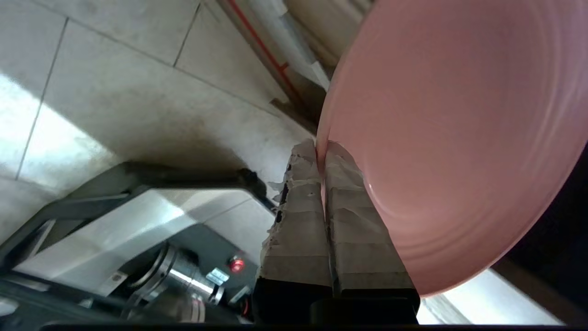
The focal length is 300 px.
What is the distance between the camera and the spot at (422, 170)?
From the lens, the spot at (422, 170) is about 19.8 centimetres away.

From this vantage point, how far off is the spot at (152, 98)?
The photo places the spot at (152, 98) at a depth of 60.8 centimetres.

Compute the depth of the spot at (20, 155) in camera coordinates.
The photo places the spot at (20, 155) at a depth of 55.9 centimetres.

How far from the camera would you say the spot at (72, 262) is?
In camera coordinates, the spot at (72, 262) has a depth of 43.5 centimetres.

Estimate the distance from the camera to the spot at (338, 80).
The depth of the spot at (338, 80) is 12.5 centimetres.

